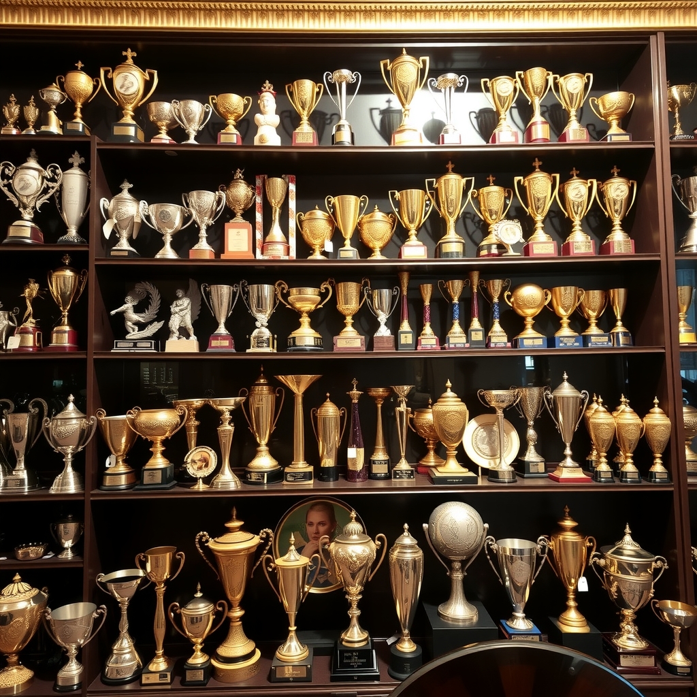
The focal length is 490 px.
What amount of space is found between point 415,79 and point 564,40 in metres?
0.66

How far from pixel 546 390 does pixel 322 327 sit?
1052 mm

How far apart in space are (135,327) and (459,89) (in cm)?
192

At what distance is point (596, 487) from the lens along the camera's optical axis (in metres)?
2.00

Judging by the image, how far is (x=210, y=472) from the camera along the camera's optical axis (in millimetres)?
2066

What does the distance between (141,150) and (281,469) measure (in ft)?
4.90

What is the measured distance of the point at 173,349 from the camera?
6.80ft

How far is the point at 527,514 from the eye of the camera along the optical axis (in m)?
2.28

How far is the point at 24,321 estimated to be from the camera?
2145 mm

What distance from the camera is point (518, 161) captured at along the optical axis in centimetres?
228

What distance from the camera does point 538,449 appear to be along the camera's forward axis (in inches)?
90.9

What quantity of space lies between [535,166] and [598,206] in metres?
0.42

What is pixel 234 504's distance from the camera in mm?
2258

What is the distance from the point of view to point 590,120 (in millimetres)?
2410

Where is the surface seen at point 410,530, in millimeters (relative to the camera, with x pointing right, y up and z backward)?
(291, -851, -2289)

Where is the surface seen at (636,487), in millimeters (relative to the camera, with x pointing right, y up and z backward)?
(1165, -560, -1980)

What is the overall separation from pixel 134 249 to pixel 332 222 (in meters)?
0.91

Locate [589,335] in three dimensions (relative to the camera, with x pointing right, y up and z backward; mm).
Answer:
(1055, 55, -2143)
